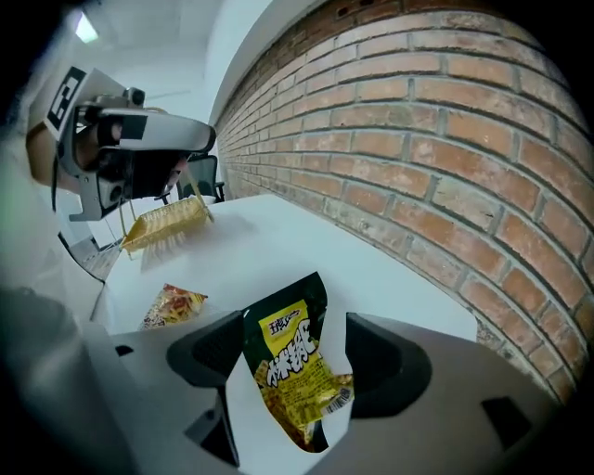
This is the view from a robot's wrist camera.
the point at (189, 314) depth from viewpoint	14.0 centimeters
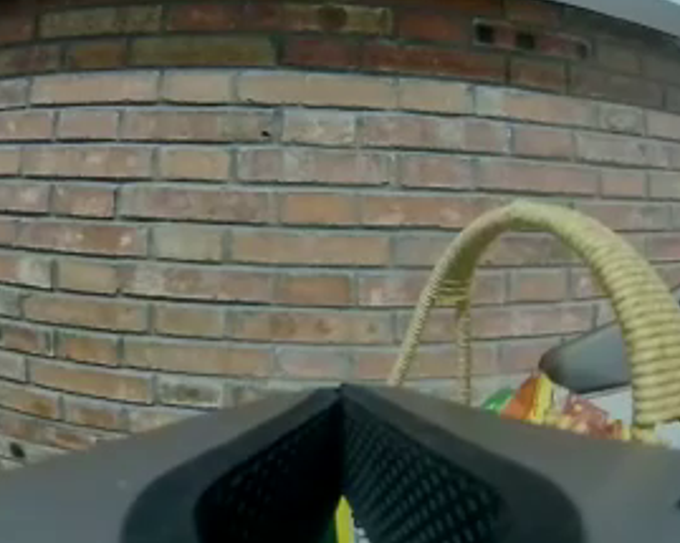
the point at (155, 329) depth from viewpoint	55.8 centimeters
